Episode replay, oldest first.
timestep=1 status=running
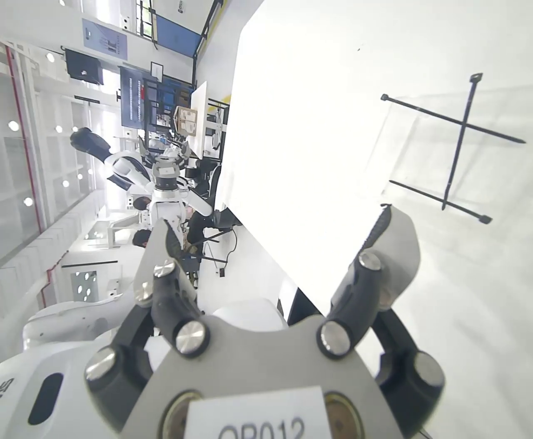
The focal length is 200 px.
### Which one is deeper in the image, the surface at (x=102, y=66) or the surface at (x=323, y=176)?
The surface at (x=102, y=66).

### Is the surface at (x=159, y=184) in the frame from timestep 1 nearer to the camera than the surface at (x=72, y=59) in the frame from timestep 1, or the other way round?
The surface at (x=159, y=184) in the frame from timestep 1.

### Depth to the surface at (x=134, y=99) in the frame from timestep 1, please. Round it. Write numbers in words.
Thirteen feet.

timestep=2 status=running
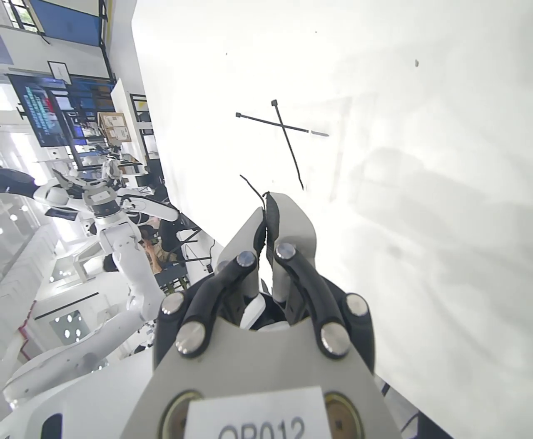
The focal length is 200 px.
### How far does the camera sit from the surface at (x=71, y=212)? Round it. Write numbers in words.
Five feet.

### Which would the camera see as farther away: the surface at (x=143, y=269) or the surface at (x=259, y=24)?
The surface at (x=143, y=269).

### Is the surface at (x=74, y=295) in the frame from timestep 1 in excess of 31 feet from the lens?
No.

